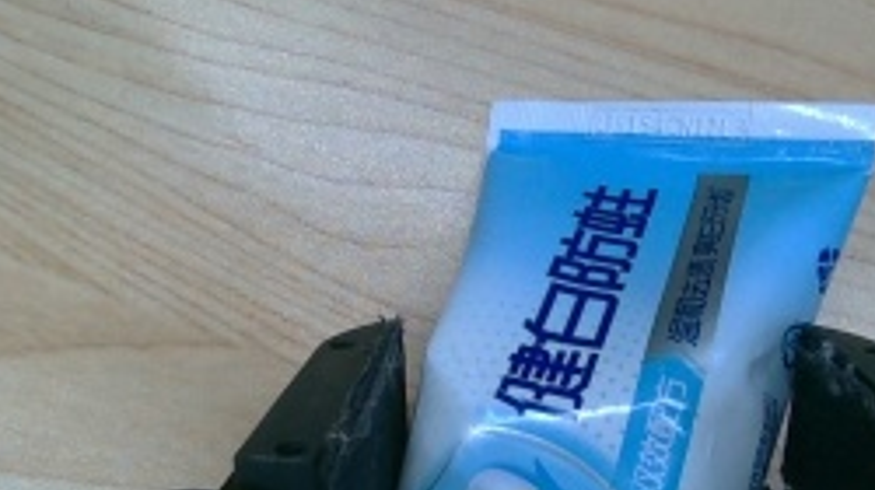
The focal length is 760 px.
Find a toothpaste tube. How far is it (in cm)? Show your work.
Pixel: (621, 393)
Edges: (420, 393), (762, 483)
Apparent span = √((762 − 420)² + (483 − 393)²) = 354 px
Actual span ≈ 4.3 cm
Distance = focal length × actual span / apparent span = 760 × 4.3 / 354 = 9.2 cm
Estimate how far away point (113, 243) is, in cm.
11.6
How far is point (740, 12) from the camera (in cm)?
13.3
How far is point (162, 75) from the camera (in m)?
0.121
